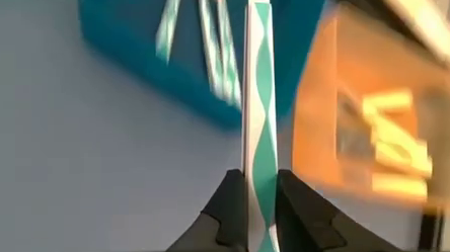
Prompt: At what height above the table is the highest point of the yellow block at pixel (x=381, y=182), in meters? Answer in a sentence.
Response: Measured up from the table, the highest point of the yellow block at pixel (x=381, y=182) is at 0.049 meters.

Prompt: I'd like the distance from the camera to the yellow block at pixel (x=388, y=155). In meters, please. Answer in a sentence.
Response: The scene depth at the yellow block at pixel (x=388, y=155) is 0.425 meters.

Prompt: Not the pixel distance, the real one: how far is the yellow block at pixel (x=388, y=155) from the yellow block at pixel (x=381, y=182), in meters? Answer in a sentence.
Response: Taking depth into account, the yellow block at pixel (x=388, y=155) and the yellow block at pixel (x=381, y=182) are 0.039 meters apart.

